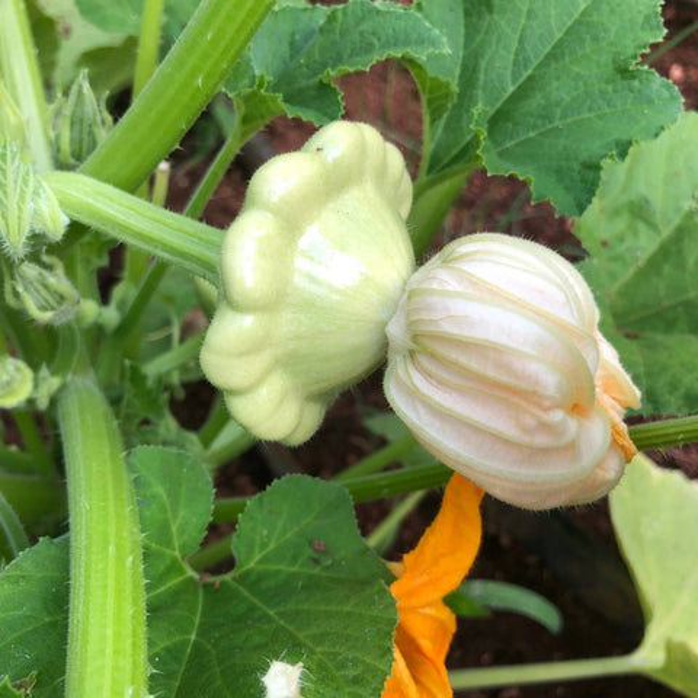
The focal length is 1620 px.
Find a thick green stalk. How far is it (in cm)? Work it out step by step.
Location: (359, 489)
Opposite edges: (214, 512), (452, 471)
Span in pixels = sqrt((452 - 214)**2 + (512 - 471)**2) = 242 px
Actual span ~ 6.3 cm
Distance = focal length * actual span / span in pixels = 1620 * 6.3 / 242 = 42.2 cm
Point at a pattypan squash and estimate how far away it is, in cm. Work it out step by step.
Location: (309, 279)
Opposite edges: (256, 434), (364, 125)
Span in pixels = sqrt((364 - 256)**2 + (434 - 125)**2) = 327 px
Actual span ~ 6.8 cm
Distance = focal length * actual span / span in pixels = 1620 * 6.8 / 327 = 33.7 cm
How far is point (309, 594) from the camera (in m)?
0.366
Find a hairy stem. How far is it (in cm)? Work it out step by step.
Location: (138, 223)
Opposite edges: (45, 179), (217, 259)
Span in pixels = sqrt((217 - 45)**2 + (259 - 179)**2) = 190 px
Actual span ~ 4.0 cm
Distance = focal length * actual span / span in pixels = 1620 * 4.0 / 190 = 34.1 cm
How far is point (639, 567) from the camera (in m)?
0.458
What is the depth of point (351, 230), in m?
0.344
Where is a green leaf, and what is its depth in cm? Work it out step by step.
Location: (509, 601)
Opposite edges: (460, 586), (562, 618)
Span in pixels = sqrt((562 - 460)**2 + (618 - 586)**2) = 107 px
Actual span ~ 3.2 cm
Distance = focal length * actual span / span in pixels = 1620 * 3.2 / 107 = 48.4 cm
